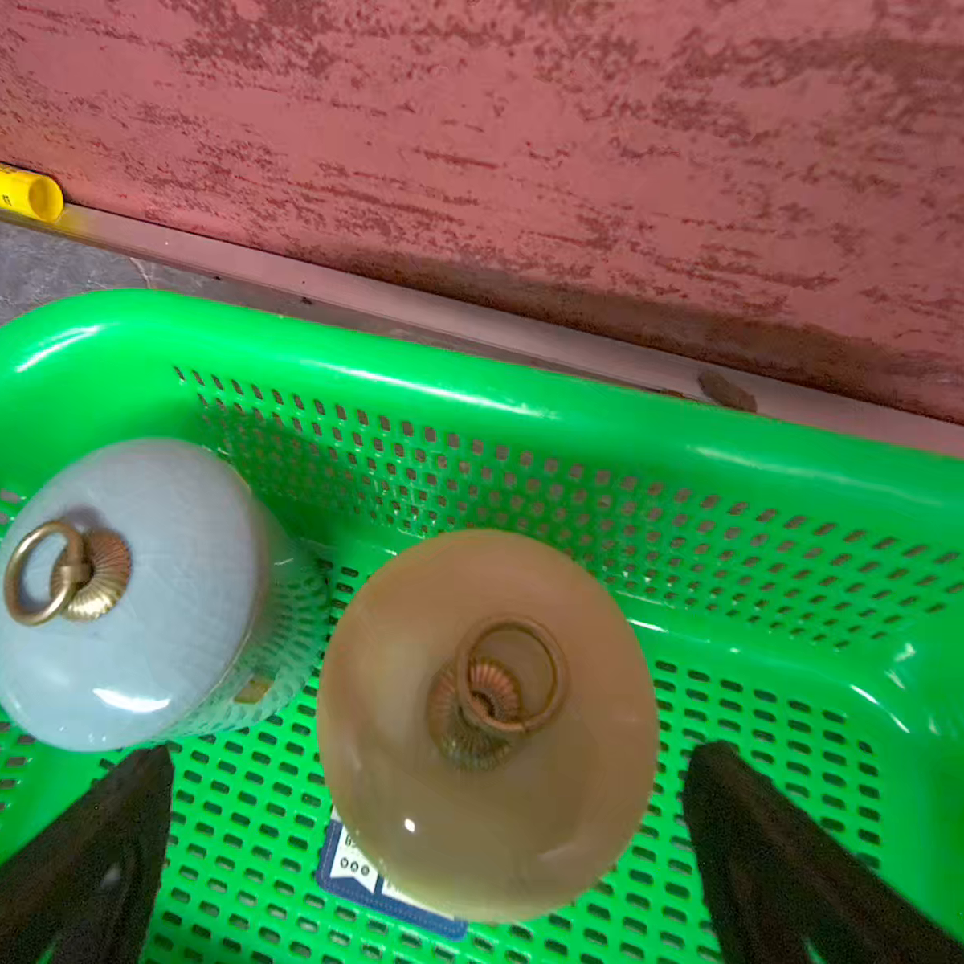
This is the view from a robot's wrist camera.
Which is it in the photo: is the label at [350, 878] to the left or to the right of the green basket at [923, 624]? Left
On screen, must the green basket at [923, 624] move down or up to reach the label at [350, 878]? Down
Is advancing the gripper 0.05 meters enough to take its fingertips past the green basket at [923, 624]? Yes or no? No
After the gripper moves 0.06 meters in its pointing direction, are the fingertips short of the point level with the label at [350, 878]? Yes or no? No
